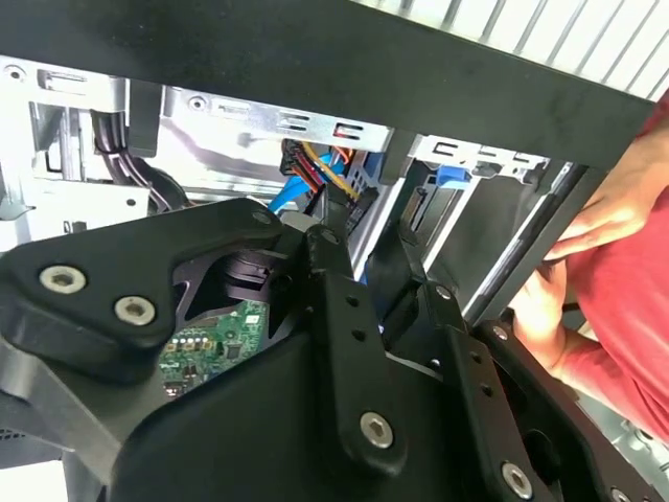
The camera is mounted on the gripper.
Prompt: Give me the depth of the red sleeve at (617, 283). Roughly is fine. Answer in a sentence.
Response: Its depth is about 26 in.

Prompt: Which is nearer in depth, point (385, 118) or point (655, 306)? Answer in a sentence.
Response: That's point (385, 118).

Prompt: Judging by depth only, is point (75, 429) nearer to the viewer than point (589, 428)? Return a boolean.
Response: True

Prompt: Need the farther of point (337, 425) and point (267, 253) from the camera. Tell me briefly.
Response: Point (267, 253).

